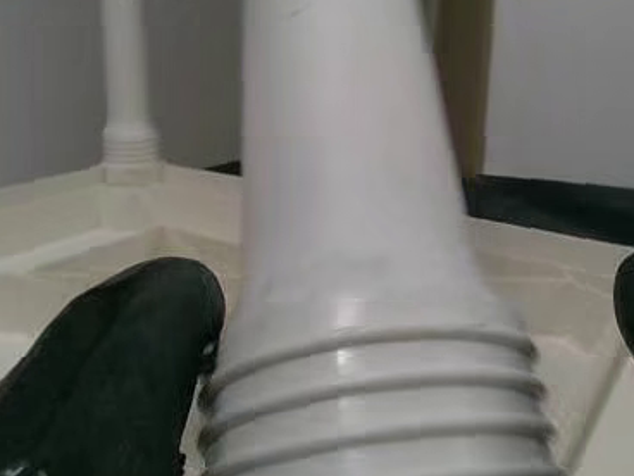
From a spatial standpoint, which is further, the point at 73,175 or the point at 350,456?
the point at 73,175

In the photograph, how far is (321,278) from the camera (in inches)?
3.18

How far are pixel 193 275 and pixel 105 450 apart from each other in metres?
0.025

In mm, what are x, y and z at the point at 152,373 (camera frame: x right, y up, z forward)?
(-17, -14, 73)

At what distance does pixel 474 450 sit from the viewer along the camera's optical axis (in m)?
0.069

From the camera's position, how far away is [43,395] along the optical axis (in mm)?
65

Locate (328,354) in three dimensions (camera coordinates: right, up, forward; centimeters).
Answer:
(0.1, -1.2, 7.5)

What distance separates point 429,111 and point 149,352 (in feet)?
0.160

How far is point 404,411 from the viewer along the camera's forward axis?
0.070 m

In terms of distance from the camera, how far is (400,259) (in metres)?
0.081

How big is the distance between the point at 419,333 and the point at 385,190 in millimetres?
20

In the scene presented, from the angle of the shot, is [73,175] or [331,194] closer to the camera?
[331,194]

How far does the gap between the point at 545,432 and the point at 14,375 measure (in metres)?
0.055

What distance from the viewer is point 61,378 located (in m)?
0.066

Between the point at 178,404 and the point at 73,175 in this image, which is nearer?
the point at 178,404

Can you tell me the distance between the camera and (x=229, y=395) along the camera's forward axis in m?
0.080

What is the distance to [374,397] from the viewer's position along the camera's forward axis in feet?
0.233

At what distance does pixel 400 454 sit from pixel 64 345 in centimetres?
3.5

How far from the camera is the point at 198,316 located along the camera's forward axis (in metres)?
0.082

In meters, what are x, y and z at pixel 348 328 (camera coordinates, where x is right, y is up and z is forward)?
(0.003, -0.010, 0.075)

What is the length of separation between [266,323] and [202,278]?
0.011 m
